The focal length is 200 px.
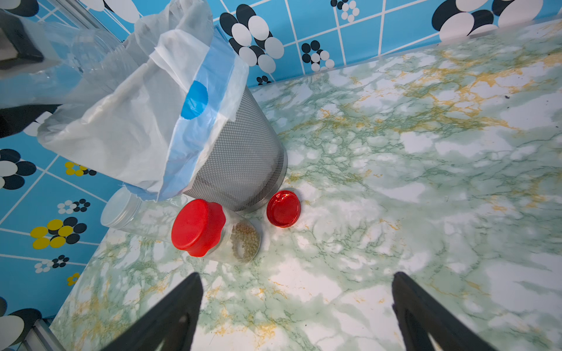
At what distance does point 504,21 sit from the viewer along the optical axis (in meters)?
0.370

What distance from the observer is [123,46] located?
310 mm

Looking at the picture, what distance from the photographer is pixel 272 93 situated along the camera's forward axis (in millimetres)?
556

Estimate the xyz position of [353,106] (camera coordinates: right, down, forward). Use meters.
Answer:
(0.131, -0.131, 0.418)

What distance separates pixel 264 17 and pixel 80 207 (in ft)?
2.400

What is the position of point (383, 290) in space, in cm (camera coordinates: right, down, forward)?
(11.7, 14.2, 25.0)

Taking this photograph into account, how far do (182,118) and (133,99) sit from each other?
2.10 inches

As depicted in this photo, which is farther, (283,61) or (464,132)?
(283,61)

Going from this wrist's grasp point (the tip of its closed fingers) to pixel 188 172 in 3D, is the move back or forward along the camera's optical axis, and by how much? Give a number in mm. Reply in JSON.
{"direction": "forward", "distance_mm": 112}

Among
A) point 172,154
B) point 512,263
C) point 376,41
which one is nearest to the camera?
point 172,154

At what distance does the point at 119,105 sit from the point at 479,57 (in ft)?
1.787

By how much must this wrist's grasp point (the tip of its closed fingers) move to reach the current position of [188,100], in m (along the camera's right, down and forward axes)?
(-0.086, -0.106, 0.068)

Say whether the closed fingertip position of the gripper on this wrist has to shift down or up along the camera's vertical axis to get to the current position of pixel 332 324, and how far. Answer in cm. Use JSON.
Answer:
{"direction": "down", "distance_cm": 13.5}

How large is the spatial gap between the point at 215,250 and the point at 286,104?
0.368 metres

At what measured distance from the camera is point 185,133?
0.173 m

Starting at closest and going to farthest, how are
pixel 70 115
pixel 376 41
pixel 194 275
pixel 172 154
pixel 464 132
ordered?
pixel 194 275 < pixel 172 154 < pixel 70 115 < pixel 464 132 < pixel 376 41

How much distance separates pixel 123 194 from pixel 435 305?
1.149ft

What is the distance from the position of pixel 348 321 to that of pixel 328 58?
0.536 m

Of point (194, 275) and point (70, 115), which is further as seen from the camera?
point (70, 115)

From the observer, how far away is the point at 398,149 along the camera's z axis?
1.092 ft

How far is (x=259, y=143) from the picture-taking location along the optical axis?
1.082 feet

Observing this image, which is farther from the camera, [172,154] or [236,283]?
[236,283]

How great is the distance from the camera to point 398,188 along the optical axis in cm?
30.2

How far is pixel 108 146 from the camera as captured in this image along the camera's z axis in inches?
7.42

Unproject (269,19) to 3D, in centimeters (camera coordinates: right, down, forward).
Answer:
(-5.7, -35.2, 48.4)

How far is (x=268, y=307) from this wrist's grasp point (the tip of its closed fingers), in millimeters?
246

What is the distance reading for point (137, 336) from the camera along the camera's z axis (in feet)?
0.219
